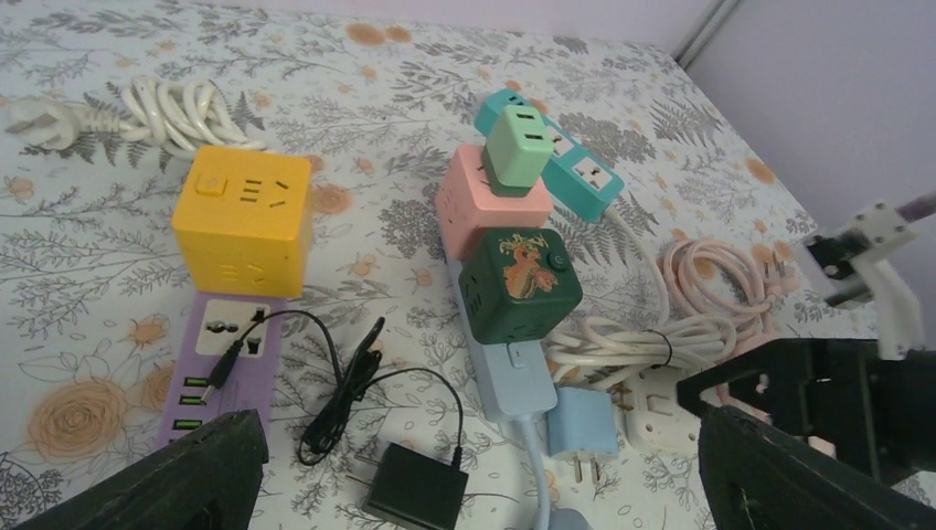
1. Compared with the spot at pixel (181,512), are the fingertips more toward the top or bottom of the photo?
The fingertips are closer to the top edge than the spot at pixel (181,512).
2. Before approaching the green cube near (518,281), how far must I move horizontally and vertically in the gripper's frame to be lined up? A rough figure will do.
The gripper should go 0.02 m right and 0.06 m down.
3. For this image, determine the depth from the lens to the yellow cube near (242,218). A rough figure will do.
Looks like 0.24 m.
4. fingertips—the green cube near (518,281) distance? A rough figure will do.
0.19 m.
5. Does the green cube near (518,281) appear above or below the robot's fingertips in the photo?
The green cube near (518,281) appears above the robot's fingertips in the photo.
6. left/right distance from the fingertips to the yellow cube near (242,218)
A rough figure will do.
Around 0.12 m left.
